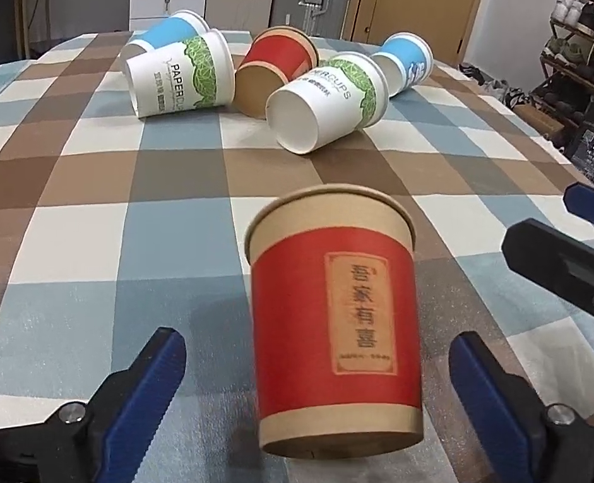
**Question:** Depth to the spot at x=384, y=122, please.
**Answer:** 444 millimetres

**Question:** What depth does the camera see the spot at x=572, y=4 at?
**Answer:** 1567 millimetres

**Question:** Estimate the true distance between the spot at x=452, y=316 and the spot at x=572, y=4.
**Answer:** 2521 millimetres

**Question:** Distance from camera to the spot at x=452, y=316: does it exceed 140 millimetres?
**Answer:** yes

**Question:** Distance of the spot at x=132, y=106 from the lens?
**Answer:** 379 millimetres

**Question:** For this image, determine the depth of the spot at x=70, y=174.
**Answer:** 277 millimetres

